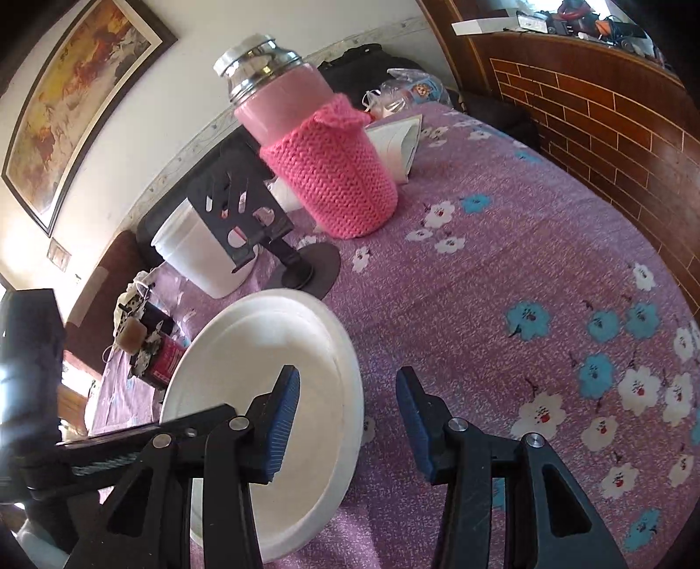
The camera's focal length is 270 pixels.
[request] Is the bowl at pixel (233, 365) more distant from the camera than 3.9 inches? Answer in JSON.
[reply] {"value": true}
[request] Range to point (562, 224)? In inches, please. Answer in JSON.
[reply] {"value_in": 4.9}
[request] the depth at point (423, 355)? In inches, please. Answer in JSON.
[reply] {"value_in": 5.5}
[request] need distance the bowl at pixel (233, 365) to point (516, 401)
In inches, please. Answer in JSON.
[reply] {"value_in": 6.7}
